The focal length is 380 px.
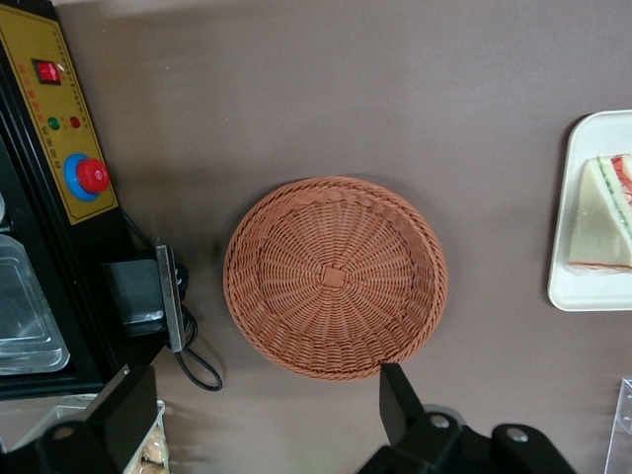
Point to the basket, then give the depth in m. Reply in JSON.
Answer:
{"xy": [335, 277], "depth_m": 0.544}

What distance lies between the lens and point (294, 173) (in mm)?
514

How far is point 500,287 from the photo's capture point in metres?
0.546

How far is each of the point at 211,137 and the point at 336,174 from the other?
0.172 meters

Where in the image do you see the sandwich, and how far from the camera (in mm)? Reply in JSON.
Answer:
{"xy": [602, 218], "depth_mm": 458}

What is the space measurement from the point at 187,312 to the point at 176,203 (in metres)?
0.169

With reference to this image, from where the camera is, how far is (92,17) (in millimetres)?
471

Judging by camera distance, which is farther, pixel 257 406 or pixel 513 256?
pixel 257 406

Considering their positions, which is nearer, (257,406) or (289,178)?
(289,178)

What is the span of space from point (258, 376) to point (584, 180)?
55.2 centimetres

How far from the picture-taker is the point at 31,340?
511 millimetres

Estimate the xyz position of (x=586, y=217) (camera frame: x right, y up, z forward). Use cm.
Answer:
(33.8, 3.1, 48.0)

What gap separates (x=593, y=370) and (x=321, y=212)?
1.575 ft

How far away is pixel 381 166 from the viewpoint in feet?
1.645

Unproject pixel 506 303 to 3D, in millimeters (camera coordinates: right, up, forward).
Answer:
(272, -89, 553)

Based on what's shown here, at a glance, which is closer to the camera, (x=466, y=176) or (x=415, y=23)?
(x=415, y=23)

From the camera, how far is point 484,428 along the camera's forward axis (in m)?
0.631

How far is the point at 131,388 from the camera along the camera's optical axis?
0.123 m

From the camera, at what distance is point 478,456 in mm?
99

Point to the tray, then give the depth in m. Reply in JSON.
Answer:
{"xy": [583, 297], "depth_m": 0.537}
